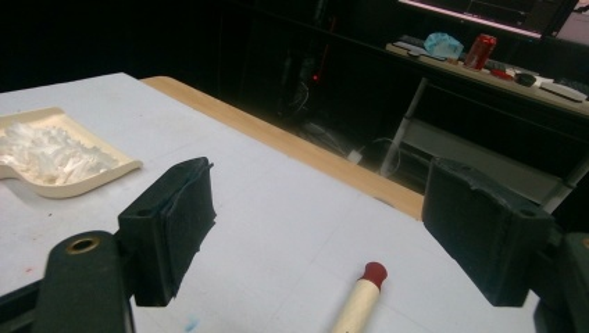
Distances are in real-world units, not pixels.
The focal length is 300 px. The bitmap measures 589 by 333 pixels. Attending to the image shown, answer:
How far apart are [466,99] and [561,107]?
577 millimetres

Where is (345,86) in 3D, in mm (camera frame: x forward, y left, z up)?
(1936, -329, 511)

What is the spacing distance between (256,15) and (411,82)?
84.8cm

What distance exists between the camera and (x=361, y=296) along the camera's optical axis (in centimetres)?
25.6

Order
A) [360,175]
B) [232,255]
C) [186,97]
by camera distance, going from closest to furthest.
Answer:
[232,255] → [360,175] → [186,97]

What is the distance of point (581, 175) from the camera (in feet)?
4.111

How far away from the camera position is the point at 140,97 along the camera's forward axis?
1.719 feet

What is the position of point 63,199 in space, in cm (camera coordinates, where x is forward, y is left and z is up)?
(30.4, 23.4, -3.3)

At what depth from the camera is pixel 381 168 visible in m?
1.723

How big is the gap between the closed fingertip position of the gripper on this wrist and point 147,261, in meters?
0.064

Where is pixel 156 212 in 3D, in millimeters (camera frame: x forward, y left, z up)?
(66, 30, -10)

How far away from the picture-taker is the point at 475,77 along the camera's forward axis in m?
0.975

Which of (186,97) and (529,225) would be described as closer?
(529,225)

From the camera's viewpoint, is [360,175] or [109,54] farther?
[109,54]

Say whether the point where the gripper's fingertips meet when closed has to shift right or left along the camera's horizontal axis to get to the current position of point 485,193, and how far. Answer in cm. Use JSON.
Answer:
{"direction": "right", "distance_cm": 3.8}

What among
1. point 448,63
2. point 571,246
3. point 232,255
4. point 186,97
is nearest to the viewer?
point 571,246

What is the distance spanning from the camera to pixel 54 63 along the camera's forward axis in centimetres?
99.3

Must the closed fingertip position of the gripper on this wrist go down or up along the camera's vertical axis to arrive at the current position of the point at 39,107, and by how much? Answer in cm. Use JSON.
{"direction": "up", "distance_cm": 9.2}

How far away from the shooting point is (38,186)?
291 millimetres

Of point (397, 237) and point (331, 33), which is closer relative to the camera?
point (397, 237)

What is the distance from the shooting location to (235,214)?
13.28 inches

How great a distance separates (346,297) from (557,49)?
175.4 cm

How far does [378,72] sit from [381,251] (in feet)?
5.093

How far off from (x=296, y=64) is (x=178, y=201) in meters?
1.910

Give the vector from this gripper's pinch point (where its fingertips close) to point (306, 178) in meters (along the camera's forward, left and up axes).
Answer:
(0.310, -0.008, -0.010)

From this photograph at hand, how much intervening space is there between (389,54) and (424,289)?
927 mm

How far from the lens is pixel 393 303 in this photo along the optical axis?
0.926 ft
